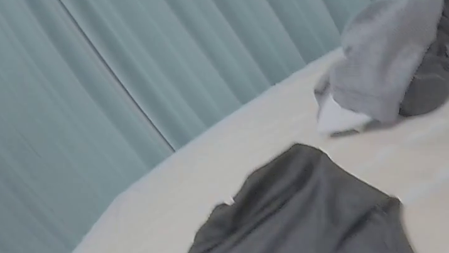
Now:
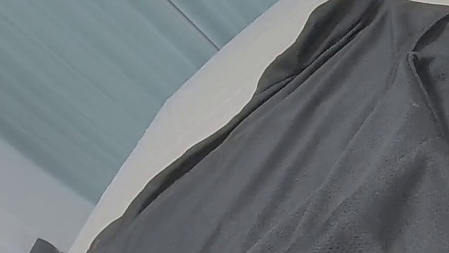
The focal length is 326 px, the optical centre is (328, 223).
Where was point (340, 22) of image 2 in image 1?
[274, 185]
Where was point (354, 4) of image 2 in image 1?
[289, 167]
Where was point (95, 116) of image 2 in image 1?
[45, 199]
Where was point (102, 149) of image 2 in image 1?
[48, 233]
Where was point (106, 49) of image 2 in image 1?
[63, 135]
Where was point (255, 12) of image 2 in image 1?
[212, 118]
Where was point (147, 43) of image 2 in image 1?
[105, 135]
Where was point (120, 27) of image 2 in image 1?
[80, 115]
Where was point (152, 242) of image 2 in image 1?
out of view
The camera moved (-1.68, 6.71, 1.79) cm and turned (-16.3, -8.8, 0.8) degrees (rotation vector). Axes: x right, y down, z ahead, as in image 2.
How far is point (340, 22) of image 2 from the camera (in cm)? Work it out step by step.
Match in image 1: (274, 185)
Lens distortion: too large to triangulate
Depth ~ 28.5 cm
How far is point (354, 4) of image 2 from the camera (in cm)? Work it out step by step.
Match in image 1: (289, 167)
Lens distortion: too large to triangulate
Depth ~ 28.1 cm
